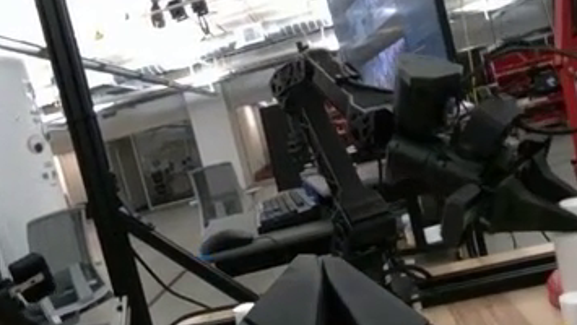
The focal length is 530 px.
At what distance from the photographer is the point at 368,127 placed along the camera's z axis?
60.3 centimetres

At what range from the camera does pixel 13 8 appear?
171.28 inches

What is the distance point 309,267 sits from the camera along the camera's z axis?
0.322 feet

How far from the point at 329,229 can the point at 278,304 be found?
1.09 metres

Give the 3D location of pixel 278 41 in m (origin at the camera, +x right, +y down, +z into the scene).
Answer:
(-0.104, -1.233, 5.480)

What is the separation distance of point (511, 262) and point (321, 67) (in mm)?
407

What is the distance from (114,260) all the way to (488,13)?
199.43 inches

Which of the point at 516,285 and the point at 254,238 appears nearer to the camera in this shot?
the point at 516,285

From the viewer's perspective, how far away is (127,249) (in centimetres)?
78.6

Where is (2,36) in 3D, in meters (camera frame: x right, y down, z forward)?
(-2.348, -1.031, 4.295)

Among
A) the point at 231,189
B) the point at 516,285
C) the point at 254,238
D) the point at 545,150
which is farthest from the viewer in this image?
the point at 231,189

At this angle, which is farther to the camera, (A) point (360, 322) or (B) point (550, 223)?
(B) point (550, 223)

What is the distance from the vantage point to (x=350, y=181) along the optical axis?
763 mm

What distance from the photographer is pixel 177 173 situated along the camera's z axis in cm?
535.8

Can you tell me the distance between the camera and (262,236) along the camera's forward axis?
1.19 meters

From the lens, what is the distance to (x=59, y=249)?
136.28 inches

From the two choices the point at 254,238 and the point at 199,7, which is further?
the point at 199,7

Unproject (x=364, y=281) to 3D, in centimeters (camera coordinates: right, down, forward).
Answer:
(1.3, 2.1, 9.1)

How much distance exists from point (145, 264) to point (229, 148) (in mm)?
4737

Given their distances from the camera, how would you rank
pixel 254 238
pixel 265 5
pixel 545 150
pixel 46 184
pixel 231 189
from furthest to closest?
pixel 265 5 > pixel 231 189 > pixel 46 184 > pixel 254 238 > pixel 545 150

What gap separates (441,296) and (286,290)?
2.353 feet

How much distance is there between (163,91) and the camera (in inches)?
211.65

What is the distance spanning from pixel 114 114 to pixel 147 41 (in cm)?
80.0
